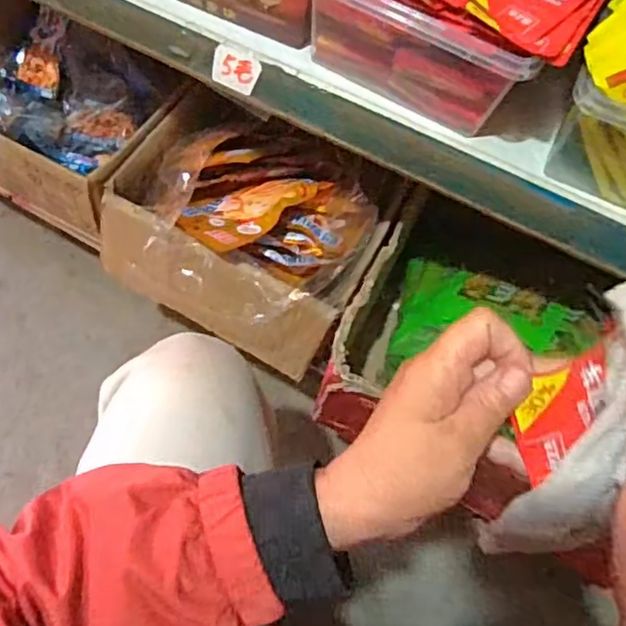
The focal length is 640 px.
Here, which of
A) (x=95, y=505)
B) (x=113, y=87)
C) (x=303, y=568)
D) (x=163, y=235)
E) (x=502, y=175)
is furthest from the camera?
(x=303, y=568)

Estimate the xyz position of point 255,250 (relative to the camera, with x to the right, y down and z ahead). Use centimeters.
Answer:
(-5.9, -6.7, 63.9)

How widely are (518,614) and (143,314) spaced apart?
586mm

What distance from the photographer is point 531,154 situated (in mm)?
522

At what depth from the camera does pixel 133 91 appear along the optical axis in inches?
29.50

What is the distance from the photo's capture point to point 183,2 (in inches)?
20.88

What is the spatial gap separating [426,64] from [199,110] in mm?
332

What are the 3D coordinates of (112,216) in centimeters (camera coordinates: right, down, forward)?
(-21.3, -10.4, 64.7)

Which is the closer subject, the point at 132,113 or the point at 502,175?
the point at 502,175

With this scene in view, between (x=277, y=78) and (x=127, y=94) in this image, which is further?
(x=127, y=94)

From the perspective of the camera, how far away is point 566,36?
42.4 centimetres

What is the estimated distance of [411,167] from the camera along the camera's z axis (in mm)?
520

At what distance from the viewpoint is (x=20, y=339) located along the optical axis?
86.7 centimetres

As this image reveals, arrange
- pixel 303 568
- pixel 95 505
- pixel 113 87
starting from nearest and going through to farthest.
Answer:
pixel 95 505, pixel 113 87, pixel 303 568

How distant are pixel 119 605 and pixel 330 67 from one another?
425 millimetres

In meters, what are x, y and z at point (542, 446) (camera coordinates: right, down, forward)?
(0.111, 0.062, 0.350)

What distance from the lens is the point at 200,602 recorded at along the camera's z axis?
30.9 cm

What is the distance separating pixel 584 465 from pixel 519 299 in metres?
0.328

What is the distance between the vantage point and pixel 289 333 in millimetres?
658

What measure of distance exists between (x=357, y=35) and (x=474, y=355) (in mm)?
287

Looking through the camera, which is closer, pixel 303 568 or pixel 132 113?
pixel 132 113

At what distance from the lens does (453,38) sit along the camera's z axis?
438mm

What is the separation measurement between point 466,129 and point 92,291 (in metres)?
0.601
